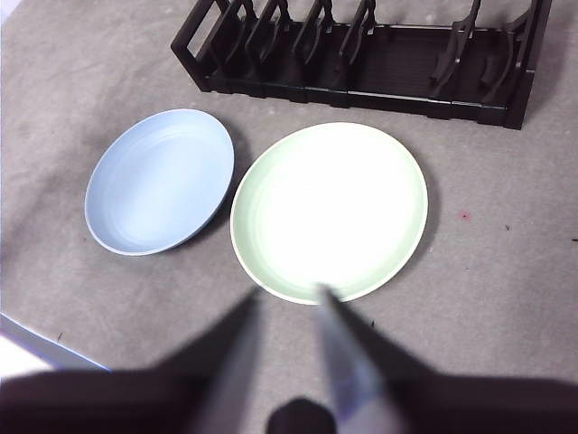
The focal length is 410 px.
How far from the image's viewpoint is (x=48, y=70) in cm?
70.0

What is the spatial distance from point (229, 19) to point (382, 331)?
420 mm

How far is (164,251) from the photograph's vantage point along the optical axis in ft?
1.538

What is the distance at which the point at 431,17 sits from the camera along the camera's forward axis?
1.641 ft

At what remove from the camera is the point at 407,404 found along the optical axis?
0.213 feet

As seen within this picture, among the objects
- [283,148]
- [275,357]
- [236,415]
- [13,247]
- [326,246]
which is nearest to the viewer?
[236,415]

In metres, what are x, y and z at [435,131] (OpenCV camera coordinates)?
(0.147, -0.089, 0.432)

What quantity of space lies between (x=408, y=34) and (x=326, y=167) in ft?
0.621

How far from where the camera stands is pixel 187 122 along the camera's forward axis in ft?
1.723

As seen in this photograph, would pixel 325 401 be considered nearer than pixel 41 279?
Yes

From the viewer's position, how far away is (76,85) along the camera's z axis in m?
0.659

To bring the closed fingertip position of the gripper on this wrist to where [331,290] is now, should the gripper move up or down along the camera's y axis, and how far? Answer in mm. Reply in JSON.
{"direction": "down", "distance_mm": 43}

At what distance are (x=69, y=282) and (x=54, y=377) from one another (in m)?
0.498

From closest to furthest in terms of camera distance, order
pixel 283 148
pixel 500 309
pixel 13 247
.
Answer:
pixel 500 309 → pixel 283 148 → pixel 13 247

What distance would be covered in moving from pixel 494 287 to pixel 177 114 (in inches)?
16.35

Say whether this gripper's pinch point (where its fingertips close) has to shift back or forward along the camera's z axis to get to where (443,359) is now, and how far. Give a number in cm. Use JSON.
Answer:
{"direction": "forward", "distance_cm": 20.4}

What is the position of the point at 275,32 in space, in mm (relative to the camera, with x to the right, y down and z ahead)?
(-27, -237, 528)

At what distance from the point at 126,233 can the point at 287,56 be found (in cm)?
30.0

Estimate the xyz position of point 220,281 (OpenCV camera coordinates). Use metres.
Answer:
(-0.080, 0.070, 0.431)

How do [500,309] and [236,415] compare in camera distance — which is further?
[500,309]

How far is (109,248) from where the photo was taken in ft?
1.512

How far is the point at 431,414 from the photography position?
5.7 cm

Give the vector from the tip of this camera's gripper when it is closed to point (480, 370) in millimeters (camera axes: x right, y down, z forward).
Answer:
(147, 97, 192)

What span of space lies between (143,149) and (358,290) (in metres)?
0.344

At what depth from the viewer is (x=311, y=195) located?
443mm

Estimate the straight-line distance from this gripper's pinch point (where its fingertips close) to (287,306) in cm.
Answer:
27.1

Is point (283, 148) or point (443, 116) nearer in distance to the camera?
point (443, 116)
